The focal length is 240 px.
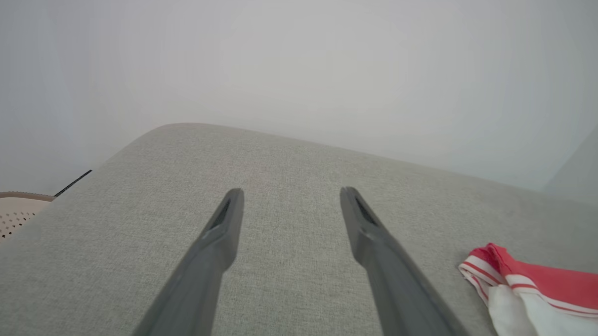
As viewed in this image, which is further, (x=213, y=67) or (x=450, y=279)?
(x=213, y=67)

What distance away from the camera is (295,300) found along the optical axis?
0.204 m

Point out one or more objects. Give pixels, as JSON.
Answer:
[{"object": "beige perforated basket", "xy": [2, 215]}]

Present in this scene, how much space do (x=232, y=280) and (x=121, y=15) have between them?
619 millimetres

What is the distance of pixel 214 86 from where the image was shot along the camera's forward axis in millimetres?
581

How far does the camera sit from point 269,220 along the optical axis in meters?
0.269

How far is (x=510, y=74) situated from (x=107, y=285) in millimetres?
784

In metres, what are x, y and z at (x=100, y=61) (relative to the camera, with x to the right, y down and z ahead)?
(-0.487, -0.260, 0.554)

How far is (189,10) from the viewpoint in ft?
1.607

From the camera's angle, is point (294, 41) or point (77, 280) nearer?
point (77, 280)

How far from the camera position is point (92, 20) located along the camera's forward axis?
0.503 metres

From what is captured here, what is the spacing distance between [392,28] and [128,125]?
70.7 cm

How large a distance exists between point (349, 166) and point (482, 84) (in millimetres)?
420

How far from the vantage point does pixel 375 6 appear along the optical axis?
47.3cm

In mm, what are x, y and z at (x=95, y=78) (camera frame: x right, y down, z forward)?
(-518, -226, 578)

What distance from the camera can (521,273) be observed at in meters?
0.226

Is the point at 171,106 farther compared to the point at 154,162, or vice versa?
the point at 171,106

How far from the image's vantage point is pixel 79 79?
0.582 m
